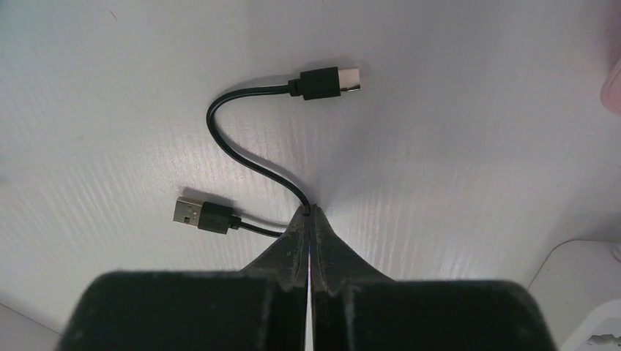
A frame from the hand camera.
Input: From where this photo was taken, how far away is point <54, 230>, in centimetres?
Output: 17.1 cm
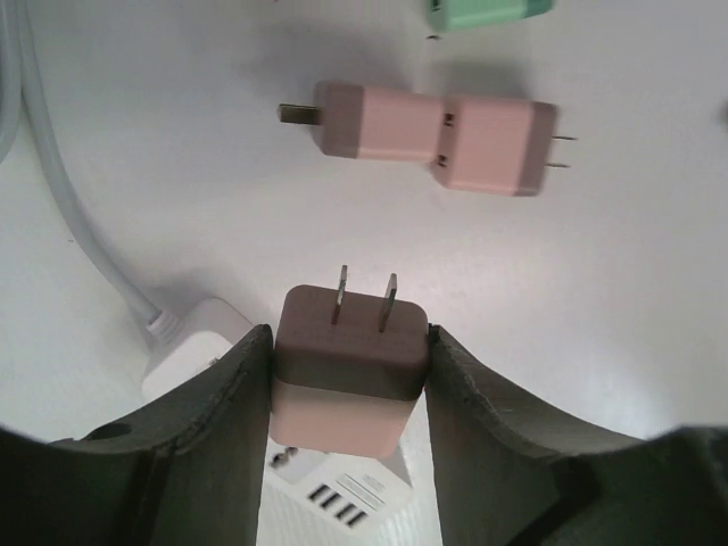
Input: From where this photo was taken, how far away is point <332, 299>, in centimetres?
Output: 13.5 cm
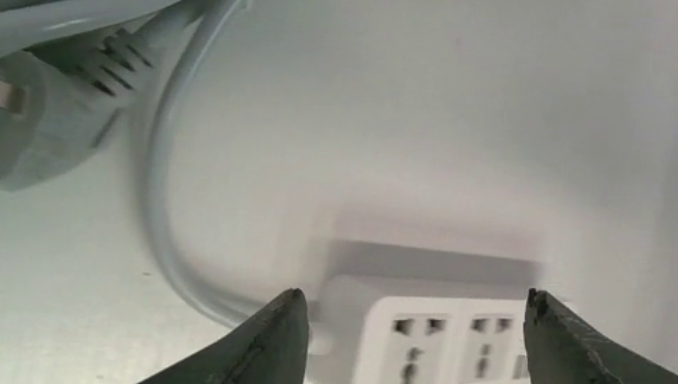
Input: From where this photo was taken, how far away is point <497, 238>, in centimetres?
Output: 31.5 cm
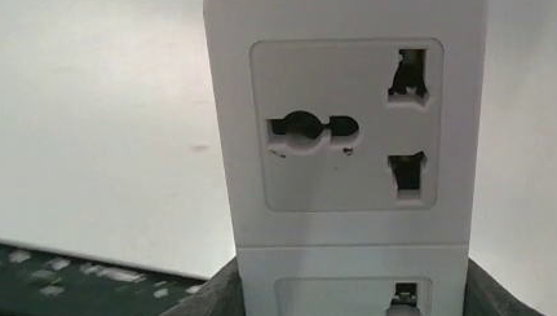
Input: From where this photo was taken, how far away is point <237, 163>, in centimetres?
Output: 10.8 cm
